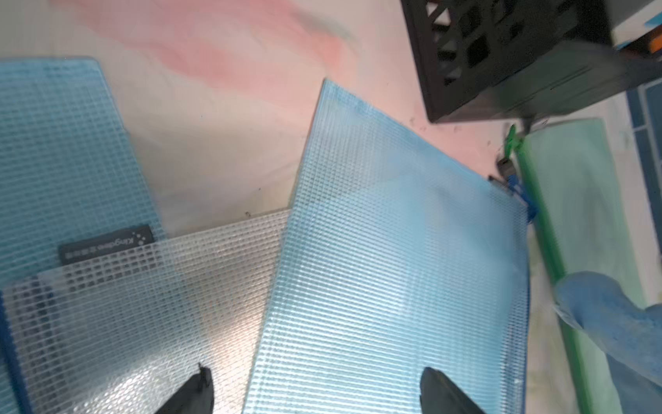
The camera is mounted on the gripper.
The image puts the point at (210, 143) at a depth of 14 centimetres.
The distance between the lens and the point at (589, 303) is 21 centimetres.
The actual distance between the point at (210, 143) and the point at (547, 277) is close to 34 centimetres.
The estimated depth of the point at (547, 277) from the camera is 28 centimetres.
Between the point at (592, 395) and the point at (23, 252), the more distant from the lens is the point at (592, 395).
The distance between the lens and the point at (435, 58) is 22 centimetres.
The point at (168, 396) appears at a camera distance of 11 centimetres.
